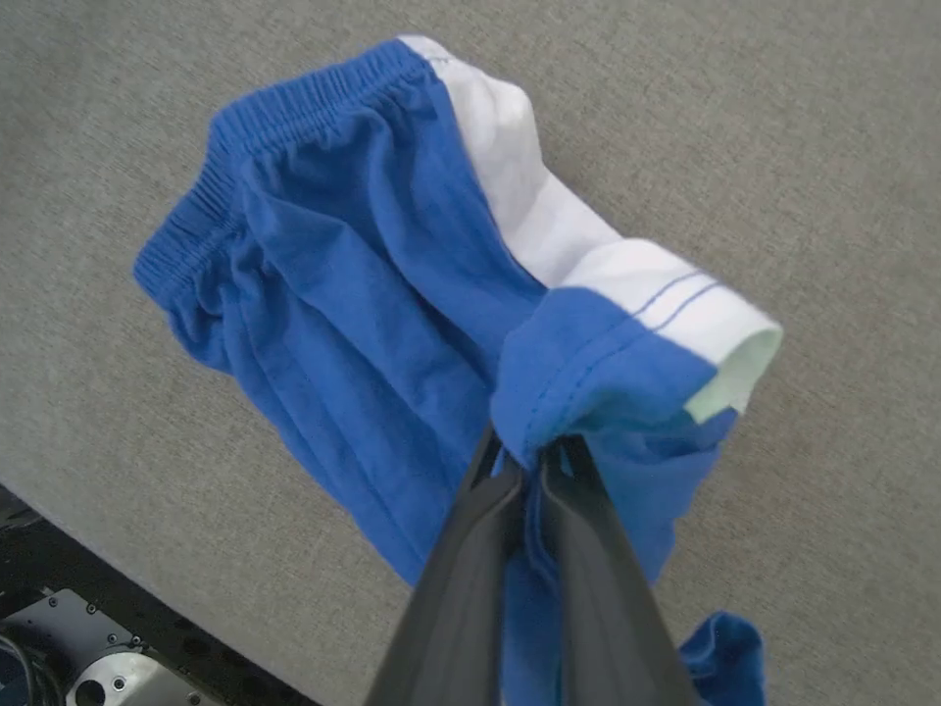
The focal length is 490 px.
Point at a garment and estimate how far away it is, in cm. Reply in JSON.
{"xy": [348, 295], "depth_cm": 15.2}
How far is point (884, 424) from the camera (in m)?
0.195
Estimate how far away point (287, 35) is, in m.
0.186
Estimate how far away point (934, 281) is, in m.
0.203
